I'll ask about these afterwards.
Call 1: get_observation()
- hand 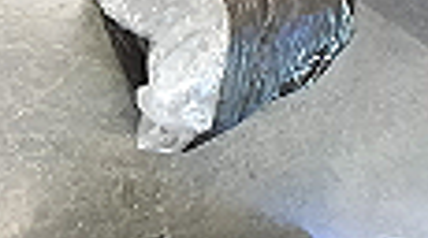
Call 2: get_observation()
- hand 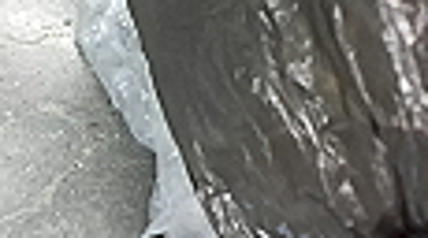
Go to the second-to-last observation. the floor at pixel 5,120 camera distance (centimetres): 45.9
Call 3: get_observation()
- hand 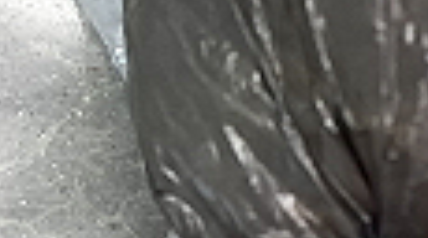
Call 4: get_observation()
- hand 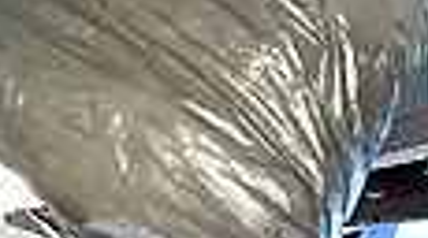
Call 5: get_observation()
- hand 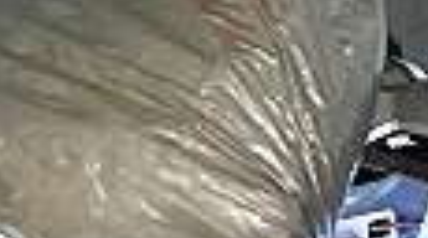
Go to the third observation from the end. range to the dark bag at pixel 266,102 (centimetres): 12.8
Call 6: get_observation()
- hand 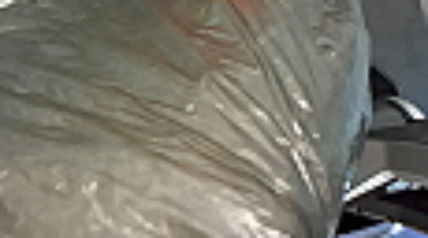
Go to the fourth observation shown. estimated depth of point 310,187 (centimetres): 12.5
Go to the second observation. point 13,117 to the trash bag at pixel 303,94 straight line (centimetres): 16.5
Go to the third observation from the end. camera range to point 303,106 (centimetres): 12.5
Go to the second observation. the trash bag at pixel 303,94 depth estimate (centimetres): 11.0
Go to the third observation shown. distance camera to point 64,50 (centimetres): 27.0
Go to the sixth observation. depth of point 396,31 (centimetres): 50.3
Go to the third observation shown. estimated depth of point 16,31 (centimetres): 25.2
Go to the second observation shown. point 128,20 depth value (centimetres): 20.4
